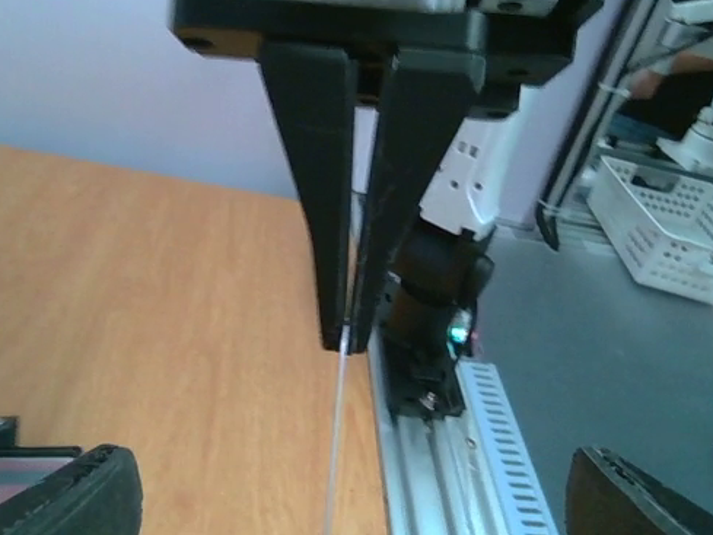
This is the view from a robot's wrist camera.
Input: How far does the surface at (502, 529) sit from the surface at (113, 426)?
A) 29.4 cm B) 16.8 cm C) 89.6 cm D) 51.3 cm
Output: A
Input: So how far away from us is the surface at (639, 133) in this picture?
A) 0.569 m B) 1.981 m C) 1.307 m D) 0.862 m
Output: C
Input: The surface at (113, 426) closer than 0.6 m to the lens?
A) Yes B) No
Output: A
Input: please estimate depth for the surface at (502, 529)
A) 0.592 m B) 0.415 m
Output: B
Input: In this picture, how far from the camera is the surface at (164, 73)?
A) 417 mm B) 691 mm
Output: B
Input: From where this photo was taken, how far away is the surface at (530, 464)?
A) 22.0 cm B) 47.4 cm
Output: B
